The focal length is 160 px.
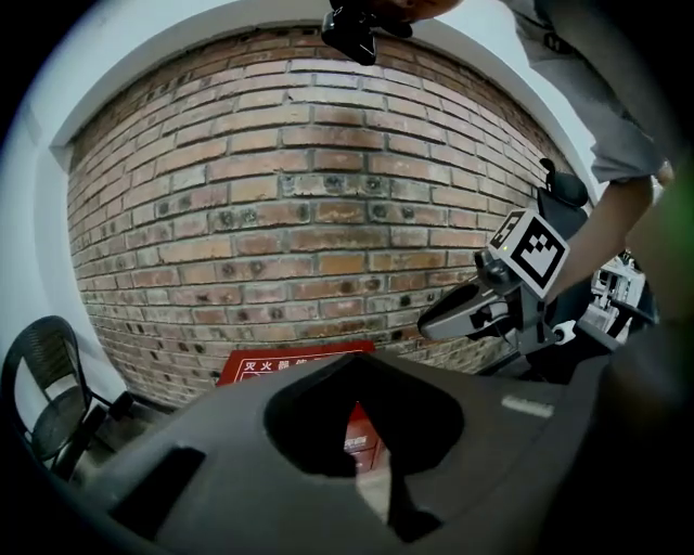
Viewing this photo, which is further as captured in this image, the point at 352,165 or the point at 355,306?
the point at 355,306

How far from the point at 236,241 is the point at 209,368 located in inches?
17.45

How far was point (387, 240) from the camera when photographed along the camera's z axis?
0.395 meters

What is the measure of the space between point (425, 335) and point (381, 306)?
24.9cm

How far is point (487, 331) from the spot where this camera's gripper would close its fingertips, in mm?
186

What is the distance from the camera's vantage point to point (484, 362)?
67.5cm

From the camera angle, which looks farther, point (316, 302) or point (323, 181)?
point (316, 302)

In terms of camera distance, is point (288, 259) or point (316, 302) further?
point (316, 302)

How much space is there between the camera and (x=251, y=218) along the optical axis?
1.055ft

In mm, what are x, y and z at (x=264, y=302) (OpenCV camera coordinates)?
(-216, 69, 381)

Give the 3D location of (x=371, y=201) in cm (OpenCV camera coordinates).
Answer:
(5.0, -17.5, 36.2)

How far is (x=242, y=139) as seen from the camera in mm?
265

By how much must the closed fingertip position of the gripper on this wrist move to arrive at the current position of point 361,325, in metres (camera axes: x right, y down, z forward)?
(0.025, 0.088, 0.338)

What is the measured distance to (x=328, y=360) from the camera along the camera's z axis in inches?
3.80

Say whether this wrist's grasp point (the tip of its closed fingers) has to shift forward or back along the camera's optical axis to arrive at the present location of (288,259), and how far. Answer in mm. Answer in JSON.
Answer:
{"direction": "forward", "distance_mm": 252}

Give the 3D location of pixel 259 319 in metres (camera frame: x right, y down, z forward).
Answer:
(-0.235, 0.114, 0.388)

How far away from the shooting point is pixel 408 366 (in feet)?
0.269

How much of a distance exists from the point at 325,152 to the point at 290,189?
0.115 meters

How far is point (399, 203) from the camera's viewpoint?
0.375 meters

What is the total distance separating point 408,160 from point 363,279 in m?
0.321

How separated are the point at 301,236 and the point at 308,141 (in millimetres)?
219

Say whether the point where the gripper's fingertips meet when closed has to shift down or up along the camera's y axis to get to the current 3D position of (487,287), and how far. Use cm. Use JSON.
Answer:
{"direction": "up", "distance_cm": 3.9}

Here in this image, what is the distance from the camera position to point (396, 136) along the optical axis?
323 millimetres

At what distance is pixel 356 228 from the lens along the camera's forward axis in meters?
0.372

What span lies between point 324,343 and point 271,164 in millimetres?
470
